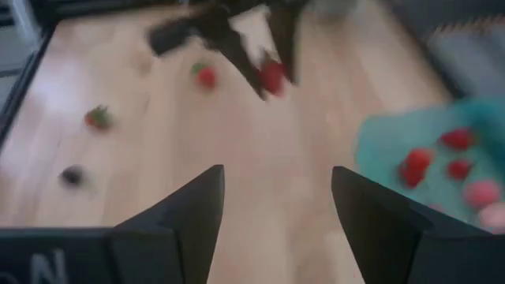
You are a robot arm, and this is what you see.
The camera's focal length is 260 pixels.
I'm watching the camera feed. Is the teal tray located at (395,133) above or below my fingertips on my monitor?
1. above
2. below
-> 1
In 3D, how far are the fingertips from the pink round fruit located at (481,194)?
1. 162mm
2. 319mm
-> 2
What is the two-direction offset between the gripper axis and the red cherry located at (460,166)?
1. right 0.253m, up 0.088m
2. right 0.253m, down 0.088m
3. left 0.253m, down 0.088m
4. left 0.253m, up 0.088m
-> 2
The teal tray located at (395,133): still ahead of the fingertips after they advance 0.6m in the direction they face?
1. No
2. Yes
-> 1
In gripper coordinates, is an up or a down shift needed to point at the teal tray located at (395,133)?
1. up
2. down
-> 2
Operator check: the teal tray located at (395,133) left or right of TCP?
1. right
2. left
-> 1
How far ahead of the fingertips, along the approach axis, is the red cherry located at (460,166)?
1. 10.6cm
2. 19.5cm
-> 2
